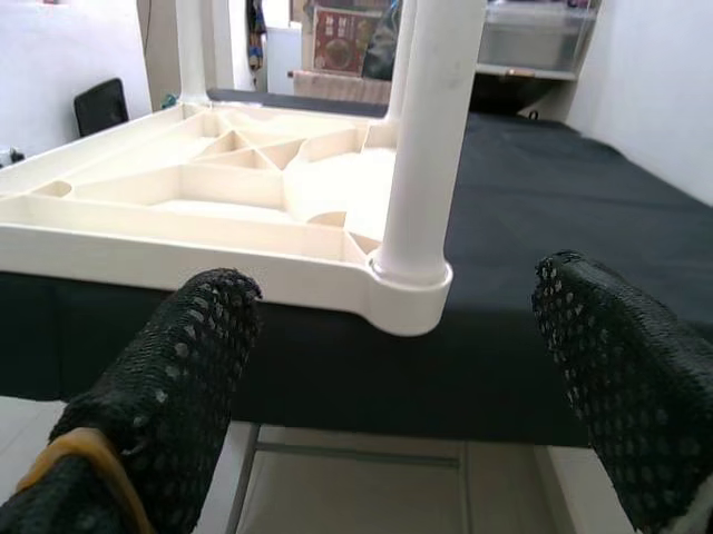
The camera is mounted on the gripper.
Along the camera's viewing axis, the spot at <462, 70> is 203 millimeters out.
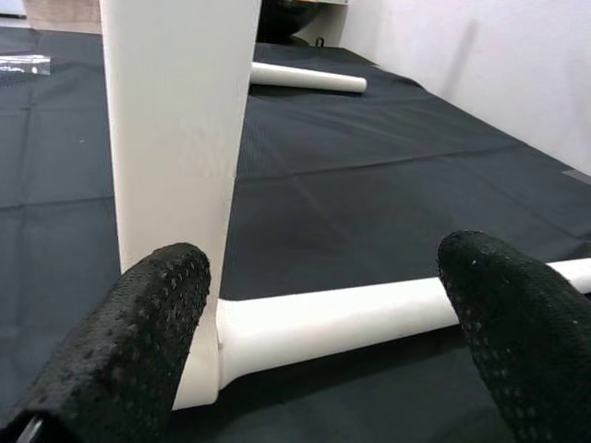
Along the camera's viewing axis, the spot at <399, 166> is 459 millimeters out.
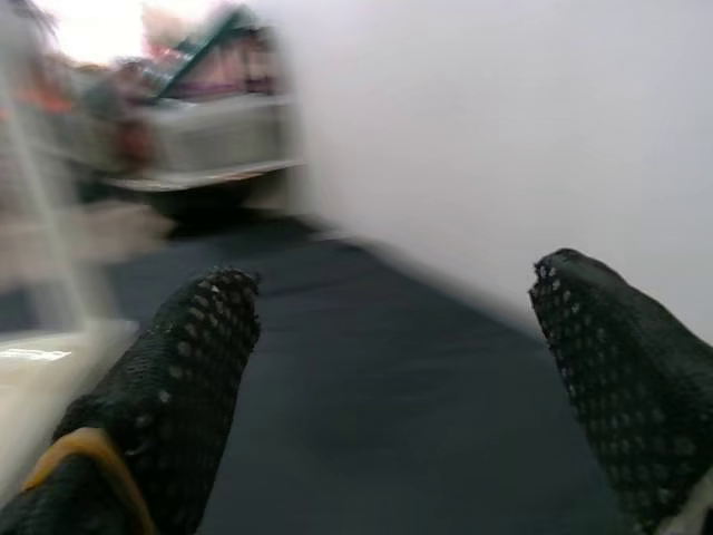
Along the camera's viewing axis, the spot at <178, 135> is 874 millimeters out.
